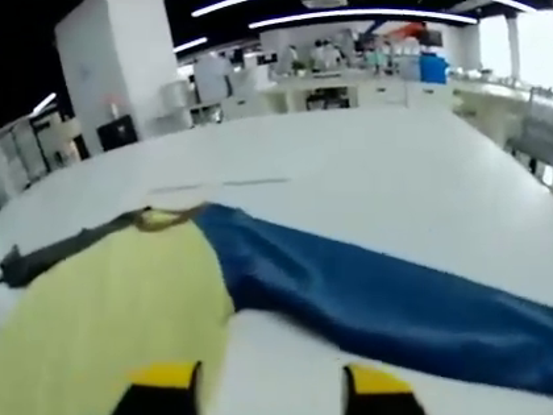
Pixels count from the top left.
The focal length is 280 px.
Camera-to-surface at 116,141 range?
A. 3ft
B. 8ft
C. 5ft
B
Depth estimate for the surface at 353,25, please.
A. 33ft
B. 16ft
B
I wonder if the surface at 462,411 is further away from the camera than the surface at 262,78.
A. Yes
B. No
B
Is the surface at 232,319 nearer than 1.5ft to the camera or not?
A. Yes
B. No
A
Checking: how far is the surface at 262,78 from the surface at 462,411?
A. 14ft
B. 3ft
C. 5ft
D. 9ft
D
